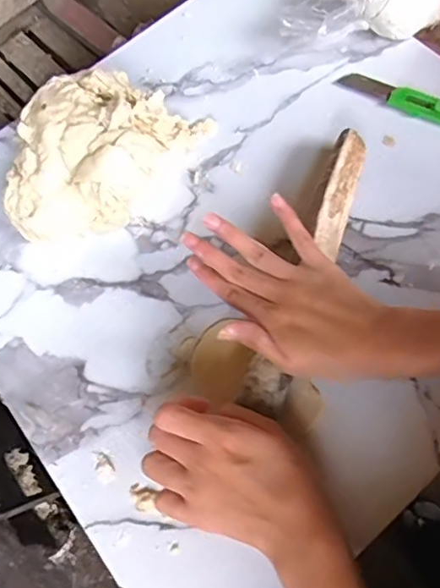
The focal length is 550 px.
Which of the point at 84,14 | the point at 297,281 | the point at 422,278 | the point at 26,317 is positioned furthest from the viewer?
the point at 84,14

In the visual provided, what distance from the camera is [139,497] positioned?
409mm

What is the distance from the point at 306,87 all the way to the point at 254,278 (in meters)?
0.229

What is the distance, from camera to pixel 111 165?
444 mm

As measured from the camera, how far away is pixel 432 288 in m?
0.425

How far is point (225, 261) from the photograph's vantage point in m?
0.402

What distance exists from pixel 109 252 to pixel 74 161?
3.25 inches

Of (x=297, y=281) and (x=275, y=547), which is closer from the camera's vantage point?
(x=275, y=547)

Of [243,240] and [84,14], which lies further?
[84,14]

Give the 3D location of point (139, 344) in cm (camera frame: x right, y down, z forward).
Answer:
(-6.4, 4.0, 45.2)

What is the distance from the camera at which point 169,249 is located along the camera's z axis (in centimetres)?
47.7

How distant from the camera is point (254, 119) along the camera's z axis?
51.0 centimetres

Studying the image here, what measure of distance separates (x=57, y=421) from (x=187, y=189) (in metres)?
0.223

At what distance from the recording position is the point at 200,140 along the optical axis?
1.666 ft

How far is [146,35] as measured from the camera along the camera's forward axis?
1.910 feet

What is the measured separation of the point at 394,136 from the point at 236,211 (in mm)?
158

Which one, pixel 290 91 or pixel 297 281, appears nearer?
pixel 297 281

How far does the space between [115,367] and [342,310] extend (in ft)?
0.625

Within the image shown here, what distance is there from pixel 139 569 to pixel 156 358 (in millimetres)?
148

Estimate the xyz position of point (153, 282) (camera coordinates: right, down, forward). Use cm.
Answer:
(-5.6, -1.1, 46.9)

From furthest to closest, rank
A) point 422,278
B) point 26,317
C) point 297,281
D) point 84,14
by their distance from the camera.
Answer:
point 84,14, point 26,317, point 422,278, point 297,281

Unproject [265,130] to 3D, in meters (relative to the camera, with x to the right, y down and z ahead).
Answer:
(0.043, -0.153, 0.505)

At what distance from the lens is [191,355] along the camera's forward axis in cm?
43.9
